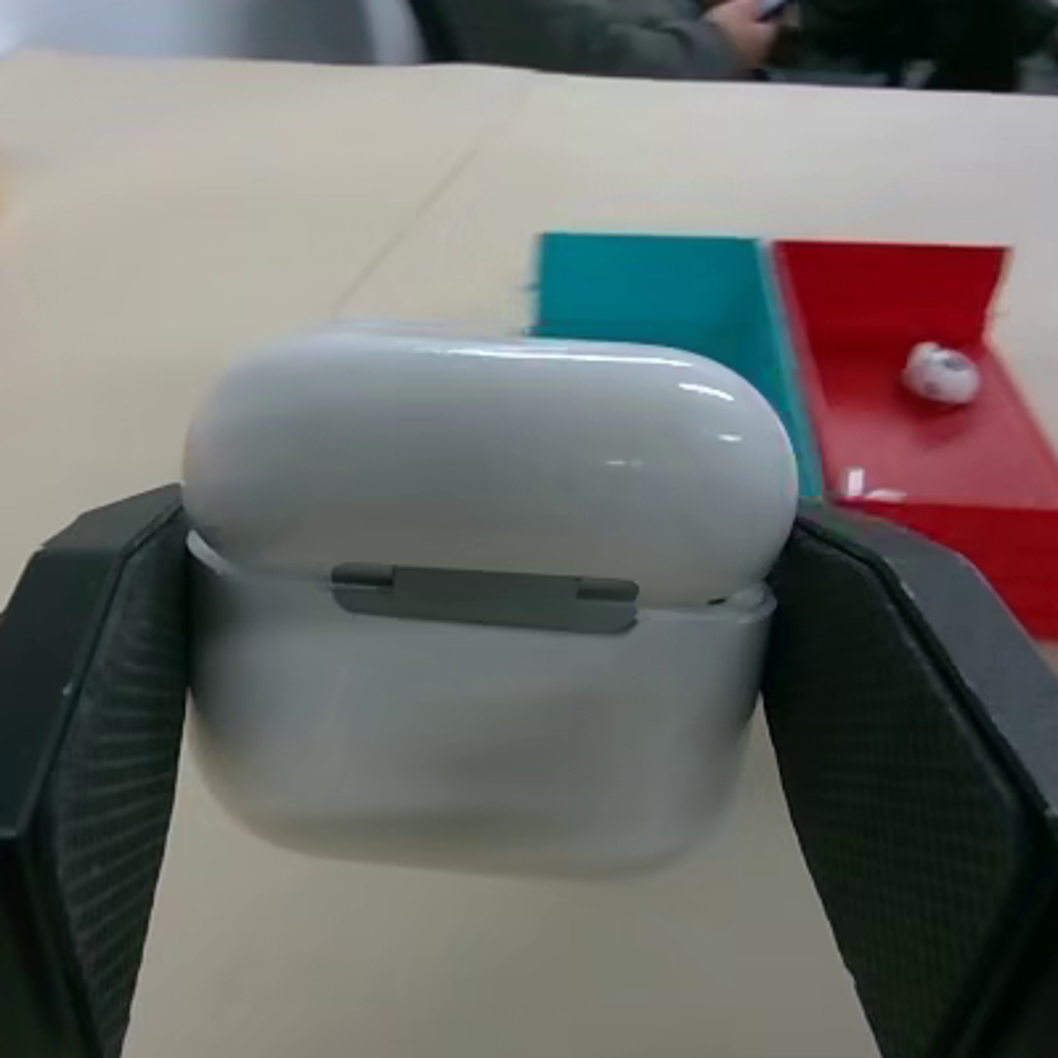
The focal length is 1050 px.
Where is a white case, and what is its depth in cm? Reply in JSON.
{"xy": [481, 587], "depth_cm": 8.3}
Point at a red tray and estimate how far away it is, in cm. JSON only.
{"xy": [929, 412], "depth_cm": 33.6}
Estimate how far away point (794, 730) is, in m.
0.088
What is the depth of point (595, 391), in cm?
8.2
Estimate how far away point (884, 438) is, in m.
0.326
